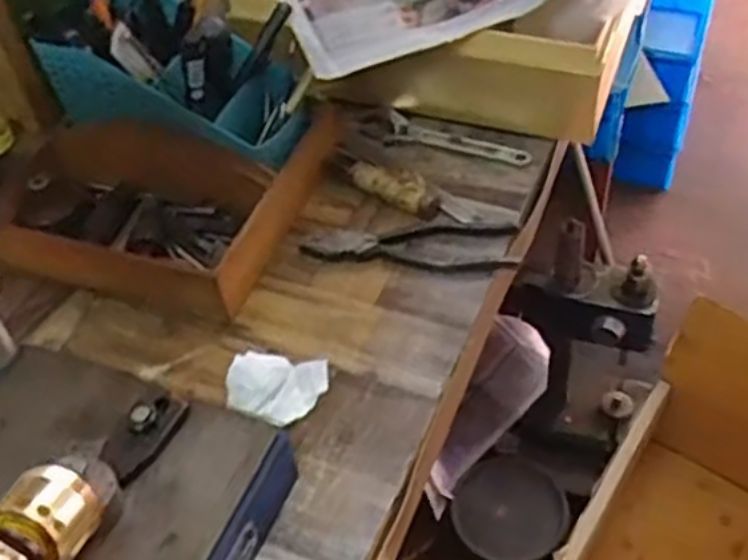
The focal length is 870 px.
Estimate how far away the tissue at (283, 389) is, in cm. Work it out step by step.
Opposite edges: (225, 387), (329, 387)
Physical size parallel to the image plane ≈ 6.5 cm
Size in pixels = 329 - 225 = 104 px
Distance from the camera = focal length · physical size / size in pixels = 870 · 6.5 / 104 = 54.4 cm
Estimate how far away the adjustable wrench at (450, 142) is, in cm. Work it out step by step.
Opposite edges: (388, 123), (528, 166)
Physical size parallel to the image plane ≈ 11.9 cm
Size in pixels = √((528 - 388)² + (166 - 123)²) = 146 px
Distance from the camera = focal length · physical size / size in pixels = 870 · 11.9 / 146 = 70.9 cm
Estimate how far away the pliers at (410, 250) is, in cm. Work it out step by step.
Opposite edges: (300, 250), (508, 250)
Physical size parallel to the image plane ≈ 15.0 cm
Size in pixels = 508 - 300 = 208 px
Distance from the camera = focal length · physical size / size in pixels = 870 · 15.0 / 208 = 62.7 cm
